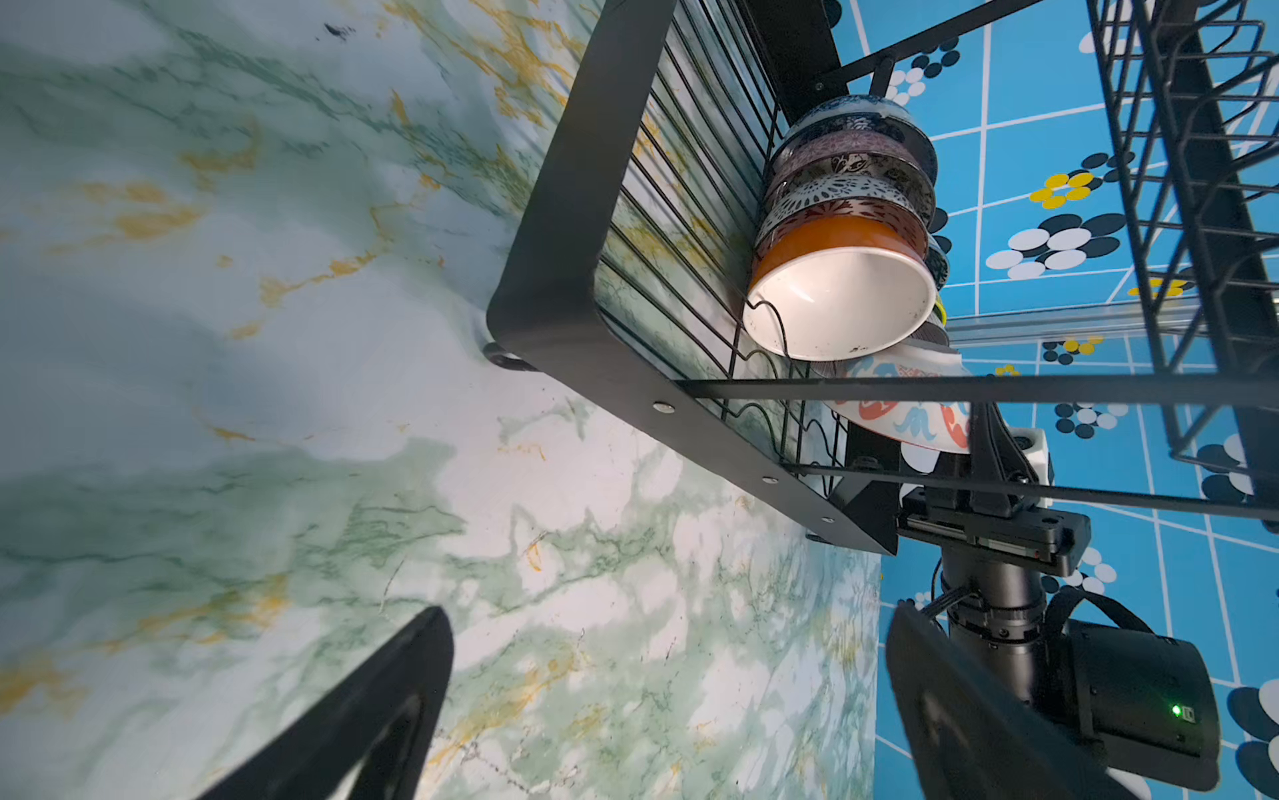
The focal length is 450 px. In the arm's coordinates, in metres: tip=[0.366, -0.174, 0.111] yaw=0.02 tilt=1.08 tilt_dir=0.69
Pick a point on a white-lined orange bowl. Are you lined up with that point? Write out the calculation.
White-lined orange bowl: at (841, 306)
Going straight down, the gripper lands at: (425, 559)
Offset right in the picture ≈ 0.261 m
Offset up in the picture ≈ 0.124 m
Picture right, in the arm's axes = (cos(yaw), sin(yaw)) = (cos(0.02), sin(0.02)) = (1.000, 0.020)
Picture up, in the arm's axes = (-sin(yaw), cos(yaw)) = (-0.020, 1.000)
Move = offset right · picture right + offset up · picture up = 0.261 · (1.000, 0.020) + 0.124 · (-0.020, 1.000) = (0.259, 0.129) m
New position = tip + move = (0.366, -0.174) + (0.259, 0.129) = (0.625, -0.045) m
Length of the move = √(0.259² + 0.129²) = 0.289 m
Lined up (within 0.02 m)? 0.289 ≥ 0.02, so no
